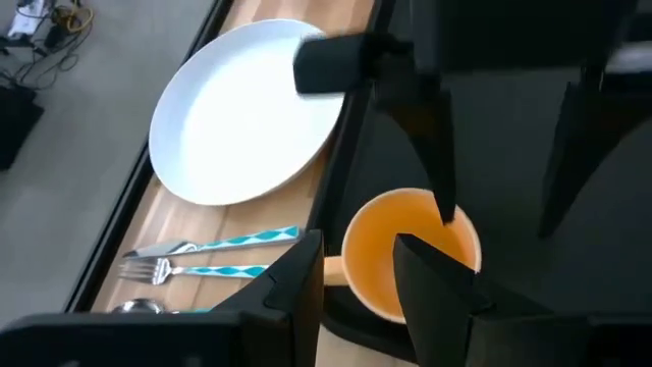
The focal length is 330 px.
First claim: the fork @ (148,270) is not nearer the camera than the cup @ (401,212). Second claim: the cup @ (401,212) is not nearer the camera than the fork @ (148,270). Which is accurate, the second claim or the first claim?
The first claim.

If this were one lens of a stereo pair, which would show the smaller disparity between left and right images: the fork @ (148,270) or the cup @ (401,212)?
The fork.

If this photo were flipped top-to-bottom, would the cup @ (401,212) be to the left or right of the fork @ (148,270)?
Right.

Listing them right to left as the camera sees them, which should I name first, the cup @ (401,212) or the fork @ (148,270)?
The cup.

